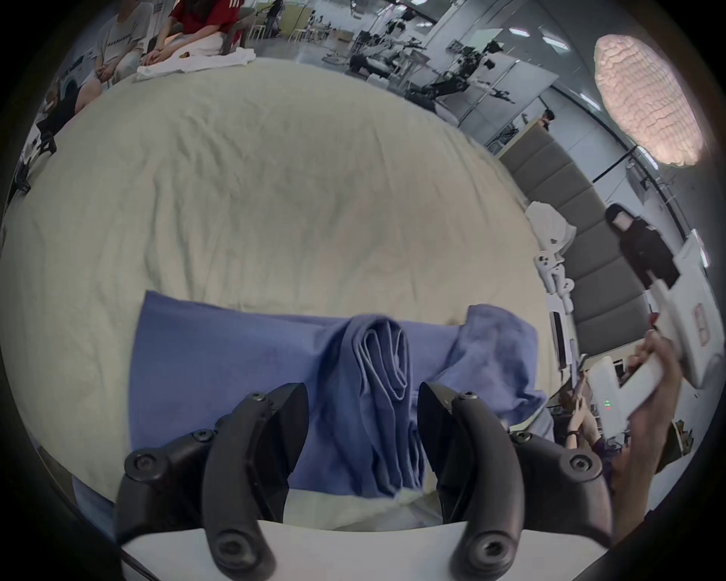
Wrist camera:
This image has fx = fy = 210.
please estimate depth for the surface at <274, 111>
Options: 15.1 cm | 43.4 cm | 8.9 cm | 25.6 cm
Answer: 25.6 cm
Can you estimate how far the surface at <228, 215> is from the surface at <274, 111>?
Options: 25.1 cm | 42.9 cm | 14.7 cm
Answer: 25.1 cm
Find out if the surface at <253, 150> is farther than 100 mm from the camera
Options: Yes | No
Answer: Yes
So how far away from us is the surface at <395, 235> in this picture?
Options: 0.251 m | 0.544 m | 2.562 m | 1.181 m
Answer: 0.251 m
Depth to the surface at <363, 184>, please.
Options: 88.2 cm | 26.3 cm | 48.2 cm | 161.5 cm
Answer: 26.3 cm
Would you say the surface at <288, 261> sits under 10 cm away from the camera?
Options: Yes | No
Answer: No
